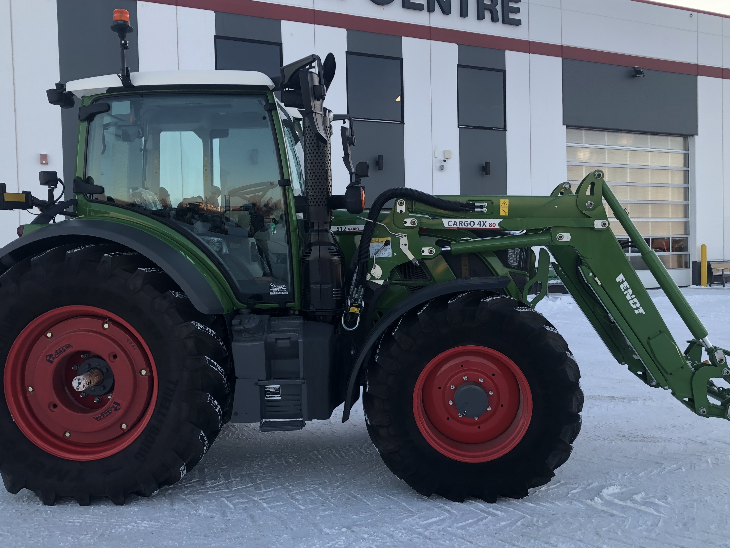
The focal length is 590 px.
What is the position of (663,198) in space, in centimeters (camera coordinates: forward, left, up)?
(1750, -879, 220)

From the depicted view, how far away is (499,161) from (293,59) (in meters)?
5.42

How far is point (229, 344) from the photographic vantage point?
3.54 meters

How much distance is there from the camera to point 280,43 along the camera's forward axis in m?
12.3

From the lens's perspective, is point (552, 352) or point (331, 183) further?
point (331, 183)

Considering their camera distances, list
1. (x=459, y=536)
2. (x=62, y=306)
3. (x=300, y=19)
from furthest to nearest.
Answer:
(x=300, y=19) → (x=62, y=306) → (x=459, y=536)

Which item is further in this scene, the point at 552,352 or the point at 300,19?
the point at 300,19

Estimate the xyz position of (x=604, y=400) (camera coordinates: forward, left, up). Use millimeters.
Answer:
(5304, -2150, -1138)

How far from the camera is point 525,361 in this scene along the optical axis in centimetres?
313

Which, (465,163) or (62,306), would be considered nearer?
(62,306)

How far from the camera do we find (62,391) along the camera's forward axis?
3324mm

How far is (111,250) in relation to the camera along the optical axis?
10.9ft

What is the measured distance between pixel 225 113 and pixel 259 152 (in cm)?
30

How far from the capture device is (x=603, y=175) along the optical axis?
3586 millimetres

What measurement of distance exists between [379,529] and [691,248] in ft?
58.7

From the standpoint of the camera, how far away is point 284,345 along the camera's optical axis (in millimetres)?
3352

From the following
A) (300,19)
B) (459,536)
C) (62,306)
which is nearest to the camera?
(459,536)

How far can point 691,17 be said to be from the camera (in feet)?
55.5

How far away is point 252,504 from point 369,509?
620 mm

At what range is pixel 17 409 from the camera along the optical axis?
10.6 feet

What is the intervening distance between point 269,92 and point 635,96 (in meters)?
15.4

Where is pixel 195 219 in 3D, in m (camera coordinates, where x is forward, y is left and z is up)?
(3.59, 1.02, 0.33)

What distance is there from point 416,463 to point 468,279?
1034 millimetres
